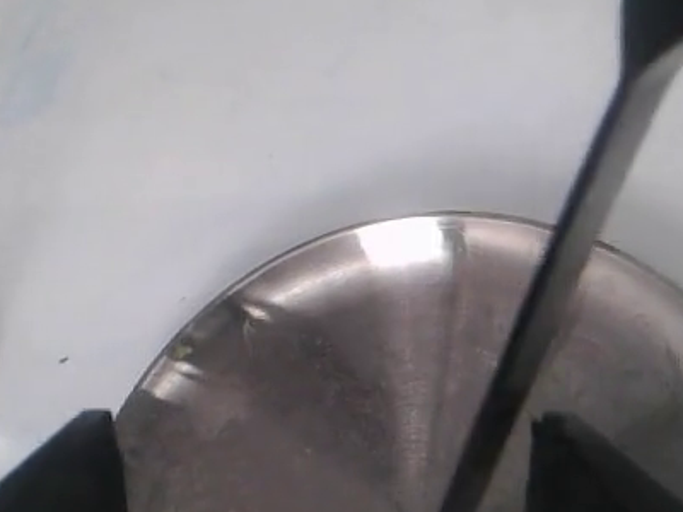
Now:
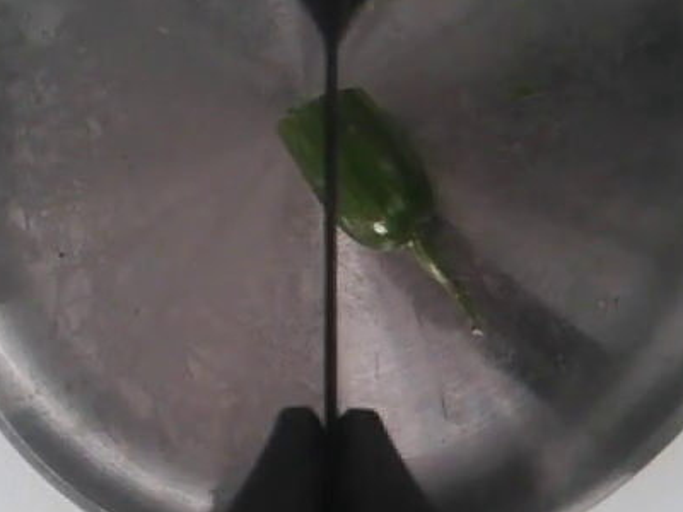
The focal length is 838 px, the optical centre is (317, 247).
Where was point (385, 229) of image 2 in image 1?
out of view
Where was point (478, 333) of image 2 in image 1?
out of view
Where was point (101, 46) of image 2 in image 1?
[252, 452]
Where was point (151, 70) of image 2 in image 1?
[289, 481]
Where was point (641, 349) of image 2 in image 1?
out of view
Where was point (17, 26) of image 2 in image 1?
[190, 422]
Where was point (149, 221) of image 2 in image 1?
out of view
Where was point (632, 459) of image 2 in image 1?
out of view
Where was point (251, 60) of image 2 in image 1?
[375, 492]
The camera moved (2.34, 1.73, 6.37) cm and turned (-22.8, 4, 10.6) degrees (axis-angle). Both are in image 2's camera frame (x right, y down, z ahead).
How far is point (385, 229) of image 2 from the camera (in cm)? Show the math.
In image 1: out of view, so can't triangulate
Depth ≈ 22.1 cm
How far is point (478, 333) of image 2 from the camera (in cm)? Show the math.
In image 1: out of view, so can't triangulate
Depth ≈ 22.2 cm
